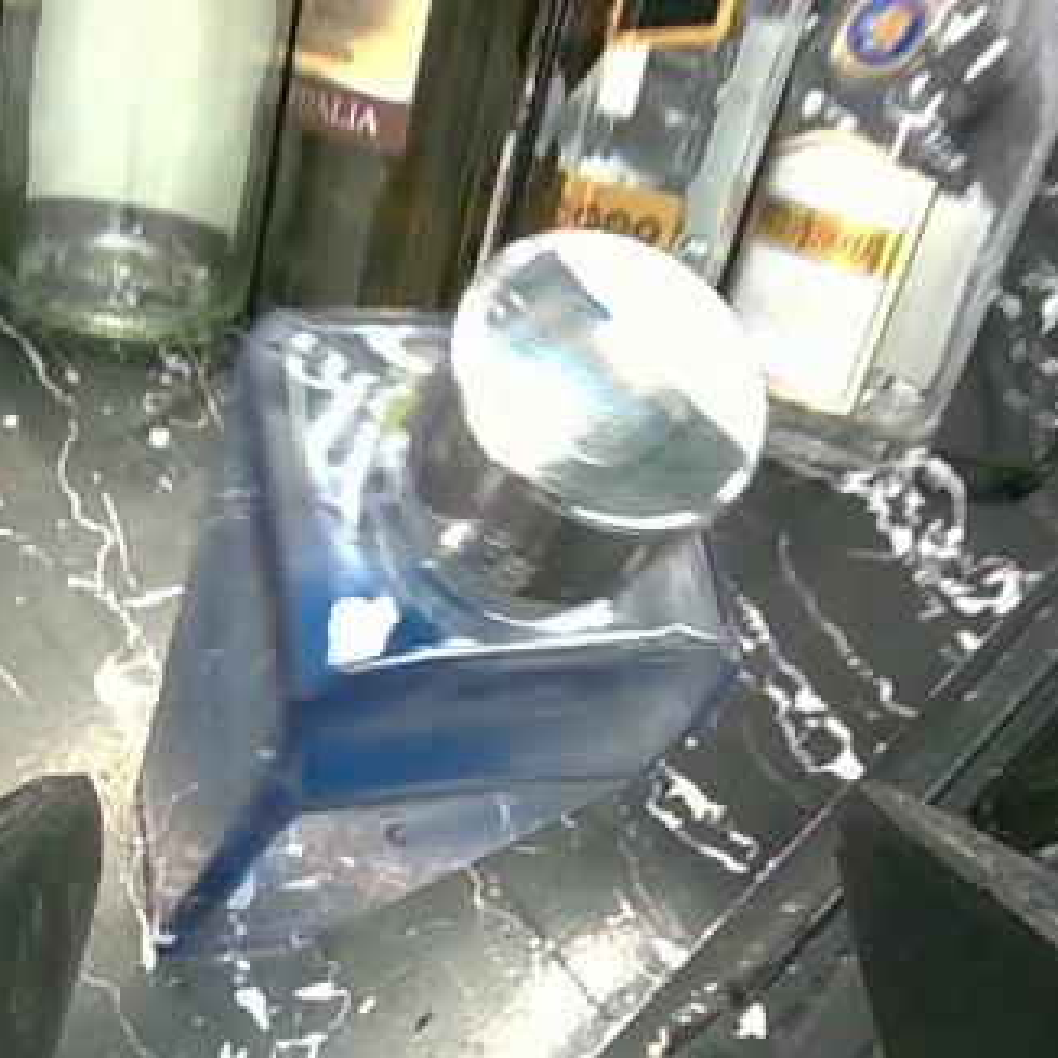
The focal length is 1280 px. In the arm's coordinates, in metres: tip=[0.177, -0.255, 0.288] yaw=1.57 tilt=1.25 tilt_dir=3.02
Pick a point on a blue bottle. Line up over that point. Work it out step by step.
Blue bottle: pixel (455, 624)
Where the gripper would land: (196, 1006)
Error right in the picture ≈ -0.005 m (measured in the arm's xy plane; from this camera angle, the point appears right of the landing spot)
Error up in the picture ≈ 0.019 m
Picture right, in the arm's axes = (cos(yaw), sin(yaw)) = (cos(1.57), sin(1.57)) = (0.001, 1.000)
Picture up, in the arm's axes = (-sin(yaw), cos(yaw)) = (-1.000, 0.001)
Move = error right × picture right + error up × picture up = -0.005 × (0.001, 1.000) + 0.019 × (-1.000, 0.001) = (-0.019, -0.005) m
New position = tip + move = (0.177, -0.255) + (-0.019, -0.005) = (0.158, -0.260) m
Distance to move = √((-0.019)² + (-0.005)²) = 0.01965 m
Lined up before the move (within 0.02 m)? 0.01965 < 0.02, so yes
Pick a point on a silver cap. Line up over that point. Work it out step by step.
Silver cap: pixel (598, 413)
Where the gripper would land: (196, 1006)
Error right in the picture ≈ 0.001 m
Error up in the picture ≈ 0.031 m
Picture right, in the arm's axes = (cos(yaw), sin(yaw)) = (cos(1.57), sin(1.57)) = (0.001, 1.000)
Picture up, in the arm's axes = (-sin(yaw), cos(yaw)) = (-1.000, 0.001)
Move = error right × picture right + error up × picture up = 0.001 × (0.001, 1.000) + 0.031 × (-1.000, 0.001) = (-0.031, 0.001) m
New position = tip + move = (0.177, -0.255) + (-0.031, 0.001) = (0.146, -0.254) m
Distance to move = √((-0.031)² + 0.001²) = 0.031 m
Lined up before the move (within 0.02 m)? 0.031 ≥ 0.02, so no
